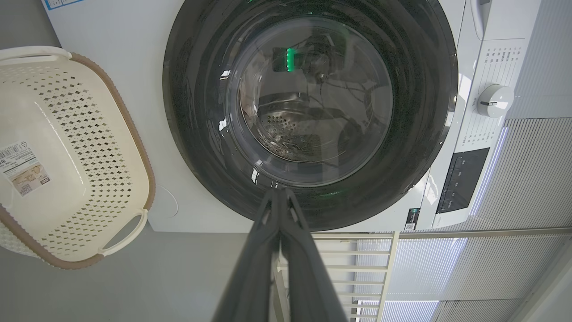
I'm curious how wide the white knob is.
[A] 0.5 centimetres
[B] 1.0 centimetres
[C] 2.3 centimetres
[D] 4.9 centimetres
[D]
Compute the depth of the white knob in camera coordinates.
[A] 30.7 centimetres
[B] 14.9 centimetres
[A]
